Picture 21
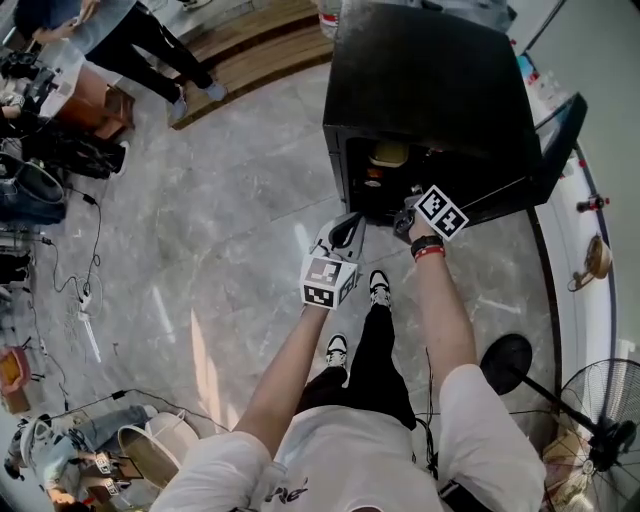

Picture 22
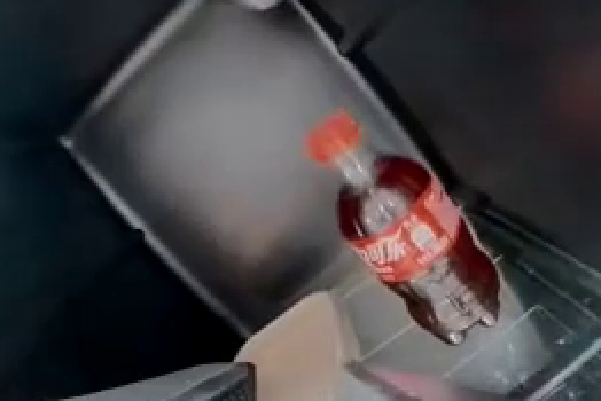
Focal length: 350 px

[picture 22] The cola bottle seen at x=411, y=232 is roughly 0.061 m across.
